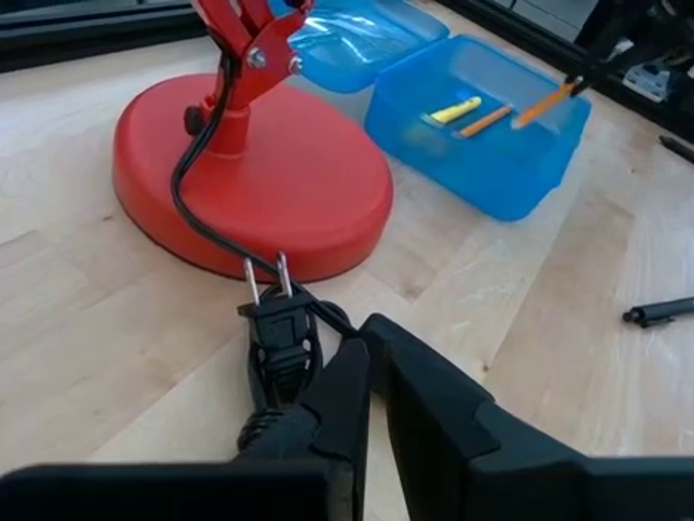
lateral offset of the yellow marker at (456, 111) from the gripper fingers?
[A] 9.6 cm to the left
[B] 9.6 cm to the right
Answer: B
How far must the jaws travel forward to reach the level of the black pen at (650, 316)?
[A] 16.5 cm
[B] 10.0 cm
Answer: A
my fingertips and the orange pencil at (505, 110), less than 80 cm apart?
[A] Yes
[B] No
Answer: A
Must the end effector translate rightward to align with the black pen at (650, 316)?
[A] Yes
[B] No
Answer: A
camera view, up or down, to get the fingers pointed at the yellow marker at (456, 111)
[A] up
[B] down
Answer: A
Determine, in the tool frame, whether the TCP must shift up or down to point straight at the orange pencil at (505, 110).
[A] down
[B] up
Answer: B
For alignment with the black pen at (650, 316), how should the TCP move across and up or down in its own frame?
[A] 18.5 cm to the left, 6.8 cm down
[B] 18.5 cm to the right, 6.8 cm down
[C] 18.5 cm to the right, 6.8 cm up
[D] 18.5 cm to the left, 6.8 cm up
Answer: B
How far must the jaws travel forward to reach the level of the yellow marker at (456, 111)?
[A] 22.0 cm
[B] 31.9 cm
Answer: B
